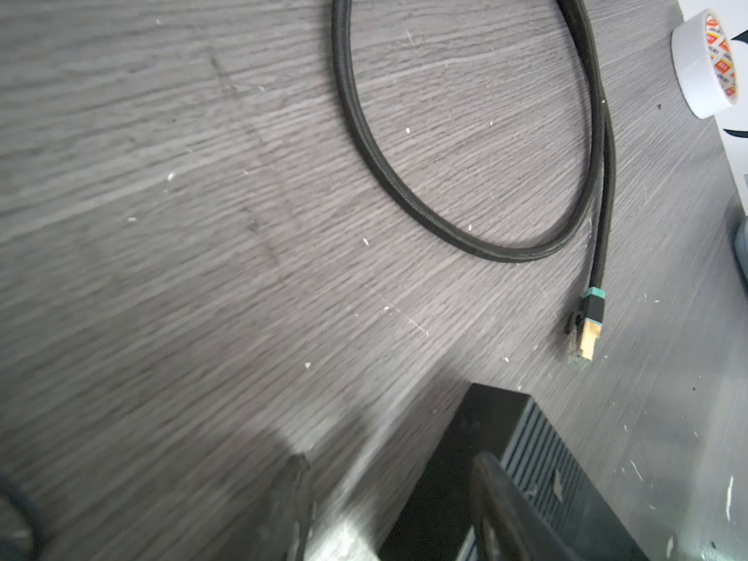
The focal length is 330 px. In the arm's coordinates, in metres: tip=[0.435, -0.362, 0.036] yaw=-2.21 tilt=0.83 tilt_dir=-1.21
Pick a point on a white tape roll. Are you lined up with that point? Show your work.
White tape roll: pixel (705, 73)
Going straight down, the gripper lands at: (357, 462)
Gap right in the image ≈ 0.340 m
Gap up in the image ≈ 0.272 m
Image right, in the arm's axes = (cos(yaw), sin(yaw)) = (cos(-2.21), sin(-2.21)) = (-0.597, -0.803)
Image up, in the arm's axes = (-sin(yaw), cos(yaw)) = (0.803, -0.597)
Move = gap right * image right + gap up * image up = 0.340 * (-0.597, -0.803) + 0.272 * (0.803, -0.597) = (0.015, -0.435) m
Target = tip + move = (0.435, -0.362) + (0.015, -0.435) = (0.450, -0.797) m
Distance to move = sqrt(0.015^2 + (-0.435)^2) = 0.435 m
Lined up (within 0.02 m)? 0.435 >= 0.02, so no
